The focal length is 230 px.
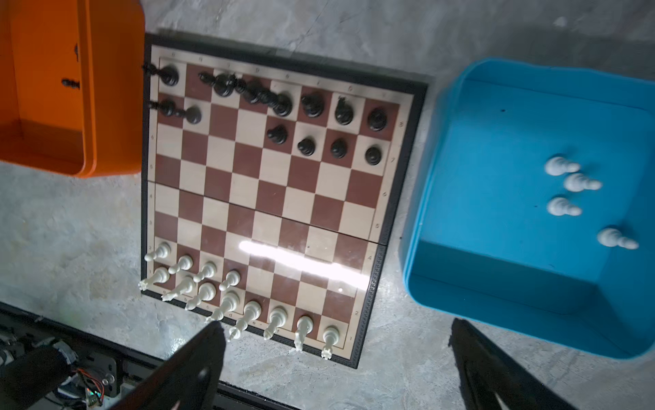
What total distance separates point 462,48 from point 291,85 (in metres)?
0.159

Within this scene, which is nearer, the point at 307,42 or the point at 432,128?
the point at 432,128

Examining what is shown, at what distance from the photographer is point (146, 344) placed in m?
0.330

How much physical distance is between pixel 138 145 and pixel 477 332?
351 millimetres

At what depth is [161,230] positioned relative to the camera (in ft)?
0.900

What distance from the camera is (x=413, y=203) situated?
21.0 centimetres

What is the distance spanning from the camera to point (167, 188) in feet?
0.862

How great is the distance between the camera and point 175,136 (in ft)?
0.820

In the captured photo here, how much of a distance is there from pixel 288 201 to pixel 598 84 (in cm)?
25.9

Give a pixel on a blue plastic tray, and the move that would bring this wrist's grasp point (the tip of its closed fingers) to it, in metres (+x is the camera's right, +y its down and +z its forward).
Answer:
(496, 283), offset (0.162, 0.027, 0.139)

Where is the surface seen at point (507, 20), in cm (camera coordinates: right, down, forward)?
(14.7, -14.7, 19.9)

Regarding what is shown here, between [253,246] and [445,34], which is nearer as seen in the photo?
[445,34]

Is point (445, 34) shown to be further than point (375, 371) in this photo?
No

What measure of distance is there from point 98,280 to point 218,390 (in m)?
0.224

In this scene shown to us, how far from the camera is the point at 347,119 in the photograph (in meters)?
0.210

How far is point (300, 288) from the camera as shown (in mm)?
257

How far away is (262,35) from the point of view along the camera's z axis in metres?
0.233

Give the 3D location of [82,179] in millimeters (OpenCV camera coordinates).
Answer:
(-331, -27, 299)
